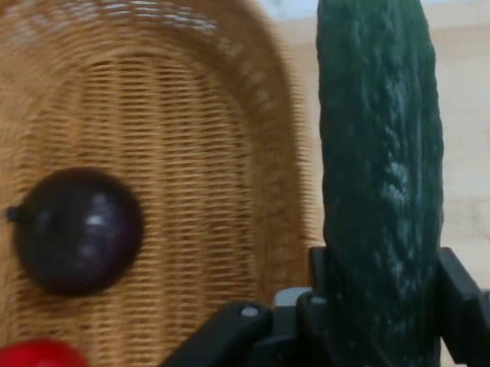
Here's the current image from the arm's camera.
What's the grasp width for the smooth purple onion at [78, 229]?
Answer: 7.6 cm.
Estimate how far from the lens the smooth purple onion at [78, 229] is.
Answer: 35.5 cm.
